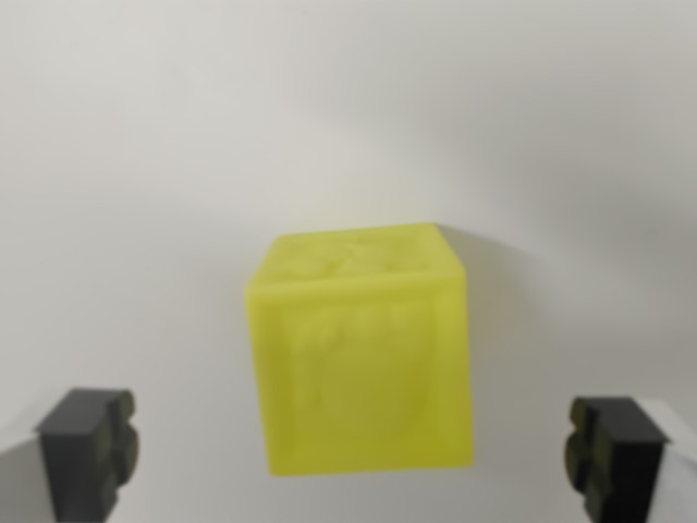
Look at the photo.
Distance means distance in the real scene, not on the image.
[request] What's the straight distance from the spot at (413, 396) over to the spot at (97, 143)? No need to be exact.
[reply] I'd say 12 cm.
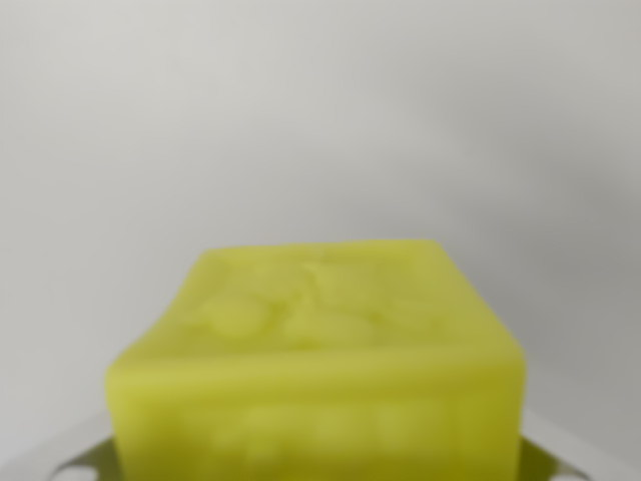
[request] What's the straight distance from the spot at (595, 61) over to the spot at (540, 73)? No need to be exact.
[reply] I'd say 4 cm.
